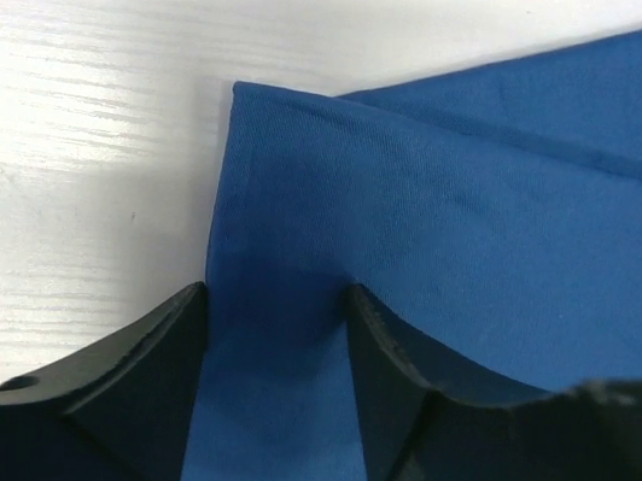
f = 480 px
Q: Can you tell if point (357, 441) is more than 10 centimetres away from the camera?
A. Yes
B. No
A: A.
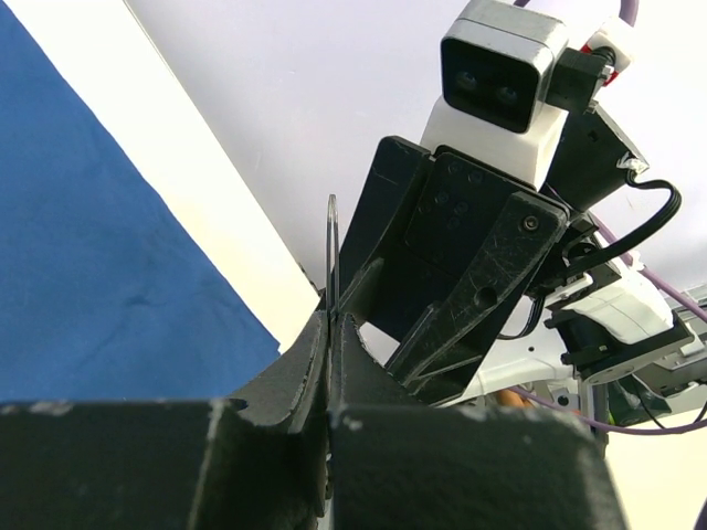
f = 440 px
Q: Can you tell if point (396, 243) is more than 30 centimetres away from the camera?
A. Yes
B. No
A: B.
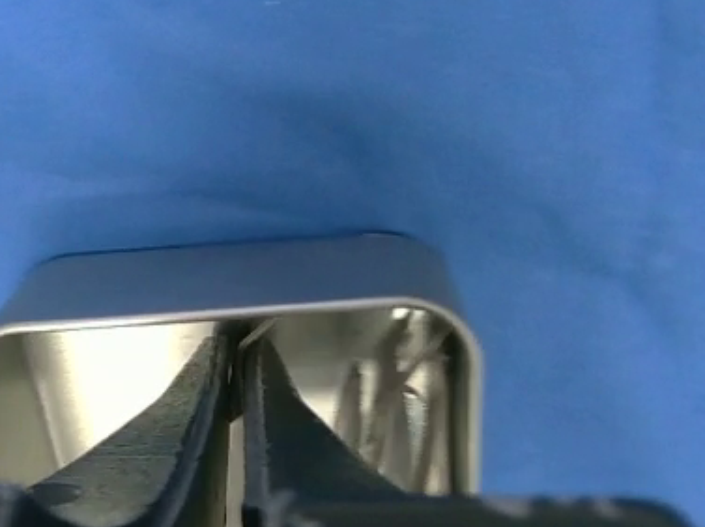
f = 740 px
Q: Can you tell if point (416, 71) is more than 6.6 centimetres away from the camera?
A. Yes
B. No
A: A.
